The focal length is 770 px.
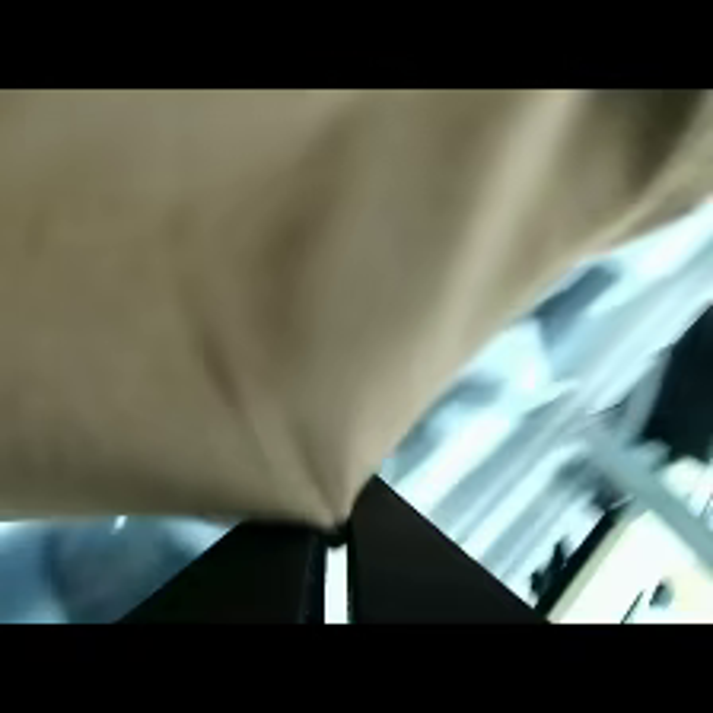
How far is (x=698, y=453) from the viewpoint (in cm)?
66.0

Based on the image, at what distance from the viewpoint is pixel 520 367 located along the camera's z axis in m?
0.49

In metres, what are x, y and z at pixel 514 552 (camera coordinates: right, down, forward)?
(0.155, 0.157, 0.653)

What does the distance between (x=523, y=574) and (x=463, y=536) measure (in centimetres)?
20.4

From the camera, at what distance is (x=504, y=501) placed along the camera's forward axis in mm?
580

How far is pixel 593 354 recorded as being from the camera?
59.3cm

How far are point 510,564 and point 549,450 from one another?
11.8 cm

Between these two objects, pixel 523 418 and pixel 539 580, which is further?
pixel 539 580

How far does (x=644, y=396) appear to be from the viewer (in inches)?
26.46

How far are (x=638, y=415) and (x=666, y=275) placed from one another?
12.6cm

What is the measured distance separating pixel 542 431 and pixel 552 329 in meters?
0.10

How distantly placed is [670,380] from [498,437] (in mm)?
229

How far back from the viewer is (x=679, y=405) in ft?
2.15

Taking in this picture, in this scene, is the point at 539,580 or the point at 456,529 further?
the point at 539,580

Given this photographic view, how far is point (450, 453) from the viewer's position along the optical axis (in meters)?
0.47

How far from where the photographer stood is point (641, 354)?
2.119ft

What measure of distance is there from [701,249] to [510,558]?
1.079 feet

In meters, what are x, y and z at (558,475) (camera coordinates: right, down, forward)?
(0.194, 0.092, 0.656)

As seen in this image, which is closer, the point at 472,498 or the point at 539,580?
the point at 472,498

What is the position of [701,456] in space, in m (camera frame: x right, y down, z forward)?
(0.320, 0.076, 0.661)

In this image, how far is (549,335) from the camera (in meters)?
0.51
